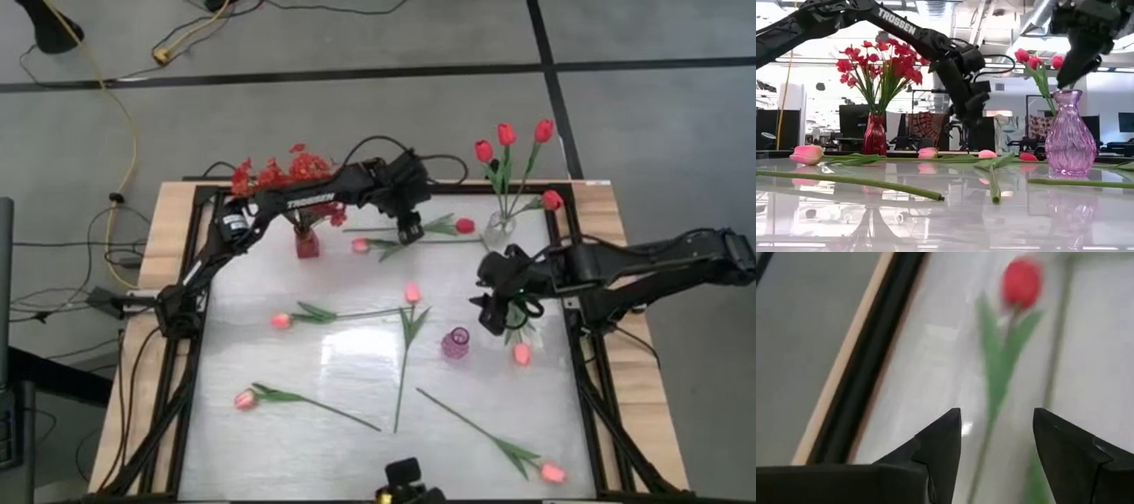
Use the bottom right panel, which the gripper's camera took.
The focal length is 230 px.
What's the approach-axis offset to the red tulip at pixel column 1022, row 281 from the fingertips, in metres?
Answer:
0.114
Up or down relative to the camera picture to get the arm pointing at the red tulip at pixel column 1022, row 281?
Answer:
up
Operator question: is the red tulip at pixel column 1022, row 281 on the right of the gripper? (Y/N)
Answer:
Y
